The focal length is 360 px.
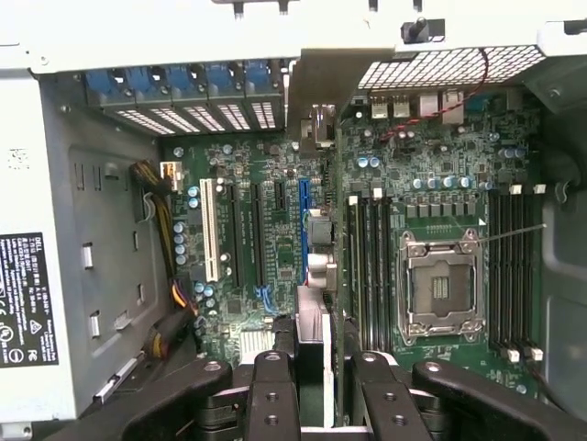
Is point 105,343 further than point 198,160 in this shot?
No

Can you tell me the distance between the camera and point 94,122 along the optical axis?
0.674 ft

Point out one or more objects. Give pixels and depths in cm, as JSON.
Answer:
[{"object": "CPU socket", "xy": [441, 285], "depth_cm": 31.4}, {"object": "gpu", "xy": [311, 317], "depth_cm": 12.9}]

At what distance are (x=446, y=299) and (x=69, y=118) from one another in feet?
1.004

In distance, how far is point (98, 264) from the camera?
8.05 inches

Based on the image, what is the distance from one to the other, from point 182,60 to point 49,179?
82 mm

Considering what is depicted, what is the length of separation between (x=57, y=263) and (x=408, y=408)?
16.4 centimetres

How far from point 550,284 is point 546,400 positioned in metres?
0.106

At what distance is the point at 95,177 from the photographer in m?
0.205

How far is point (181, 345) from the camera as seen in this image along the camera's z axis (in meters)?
0.270

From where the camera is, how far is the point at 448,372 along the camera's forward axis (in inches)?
3.89

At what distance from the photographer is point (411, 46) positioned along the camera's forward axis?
158 mm

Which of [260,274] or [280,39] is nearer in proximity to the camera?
[280,39]

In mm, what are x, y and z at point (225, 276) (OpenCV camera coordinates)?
(-58, 44, 312)

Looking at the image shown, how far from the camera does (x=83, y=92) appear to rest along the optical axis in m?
0.193

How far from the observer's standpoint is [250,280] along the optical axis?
1.029 ft

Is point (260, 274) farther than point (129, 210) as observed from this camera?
Yes

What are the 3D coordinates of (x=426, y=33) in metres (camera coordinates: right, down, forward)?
(0.059, -0.084, 0.157)
